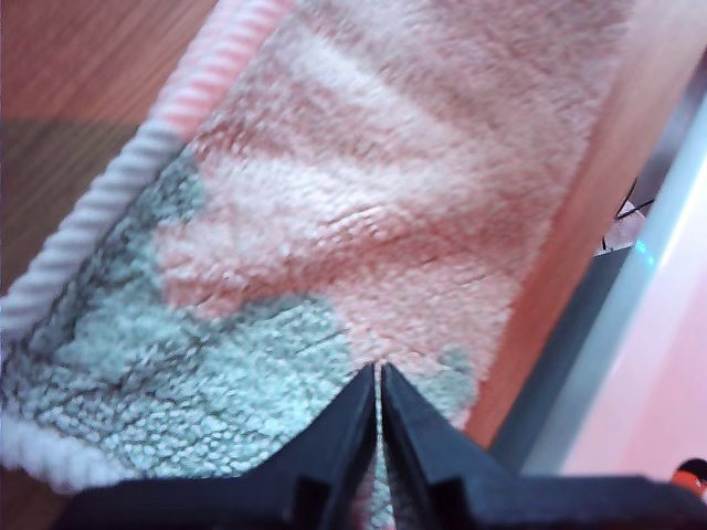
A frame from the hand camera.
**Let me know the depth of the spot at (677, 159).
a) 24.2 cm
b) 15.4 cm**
a

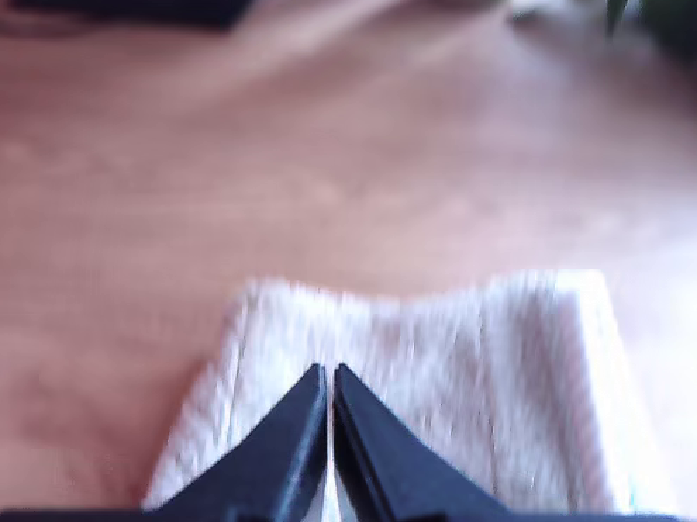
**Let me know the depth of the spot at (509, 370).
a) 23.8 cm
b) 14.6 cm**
a

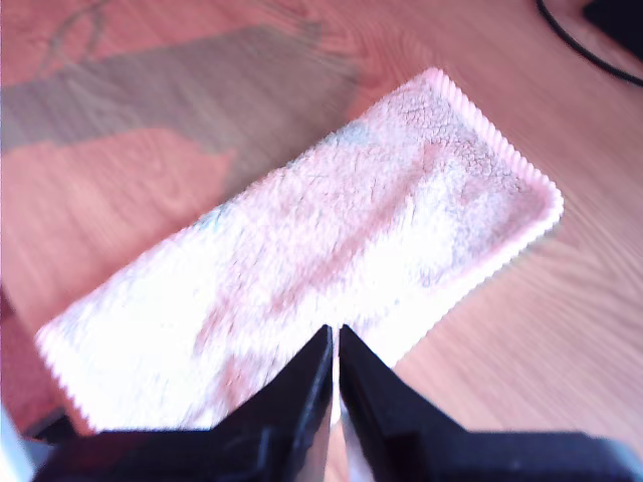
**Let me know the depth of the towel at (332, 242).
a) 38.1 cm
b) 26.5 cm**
b

